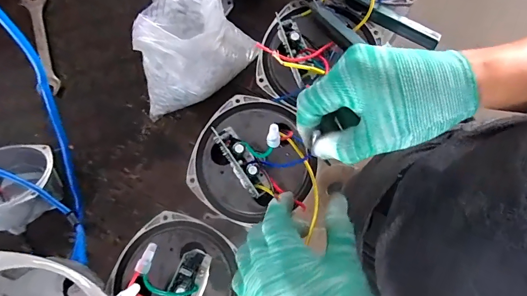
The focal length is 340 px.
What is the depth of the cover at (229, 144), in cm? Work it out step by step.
Edge pixels: (248, 95), (248, 227)
Actual size ~ 13.8 cm
Apparent size = 227 - 95 = 132 px
Depth = focal length * actual size / apparent size = 340 * 13.8 / 132 = 35.5 cm
